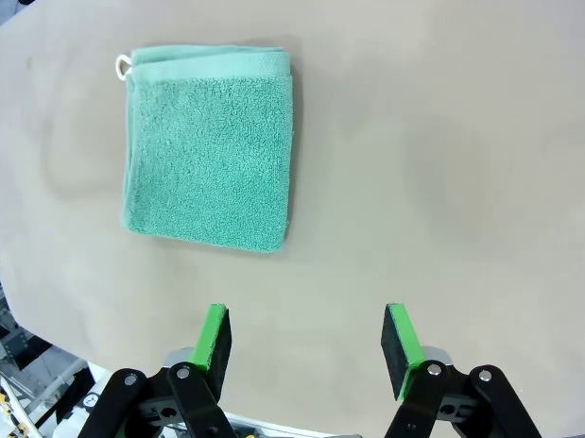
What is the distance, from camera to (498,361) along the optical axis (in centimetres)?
29.3

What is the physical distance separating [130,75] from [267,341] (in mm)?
314

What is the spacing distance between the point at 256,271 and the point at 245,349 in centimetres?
10.6

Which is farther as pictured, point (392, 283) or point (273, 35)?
point (392, 283)

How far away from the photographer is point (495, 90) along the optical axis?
231mm

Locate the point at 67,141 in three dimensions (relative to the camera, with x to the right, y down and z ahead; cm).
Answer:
(-28.5, -10.0, 36.3)

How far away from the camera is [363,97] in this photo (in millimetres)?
264

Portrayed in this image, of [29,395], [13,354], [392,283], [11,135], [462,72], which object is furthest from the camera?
[29,395]

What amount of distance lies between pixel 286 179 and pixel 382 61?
0.415ft

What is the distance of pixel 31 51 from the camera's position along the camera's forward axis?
0.35 meters

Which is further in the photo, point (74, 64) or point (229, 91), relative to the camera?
point (74, 64)

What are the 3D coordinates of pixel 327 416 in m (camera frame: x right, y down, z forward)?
(0.042, 0.243, 0.372)

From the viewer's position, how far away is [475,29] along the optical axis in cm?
22.1

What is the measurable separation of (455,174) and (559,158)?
0.10 meters

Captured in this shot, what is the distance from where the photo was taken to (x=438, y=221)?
0.904ft

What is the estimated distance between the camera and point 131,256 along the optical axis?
0.38m

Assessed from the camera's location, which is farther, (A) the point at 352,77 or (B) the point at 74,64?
(B) the point at 74,64

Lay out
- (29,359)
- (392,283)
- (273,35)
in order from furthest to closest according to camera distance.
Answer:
(29,359), (392,283), (273,35)

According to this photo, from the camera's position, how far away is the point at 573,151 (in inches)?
8.74

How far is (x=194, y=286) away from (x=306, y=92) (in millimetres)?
235

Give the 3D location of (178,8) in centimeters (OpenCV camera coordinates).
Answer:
(-11.3, -20.7, 28.0)

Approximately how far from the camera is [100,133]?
1.133 feet

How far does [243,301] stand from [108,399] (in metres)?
0.27
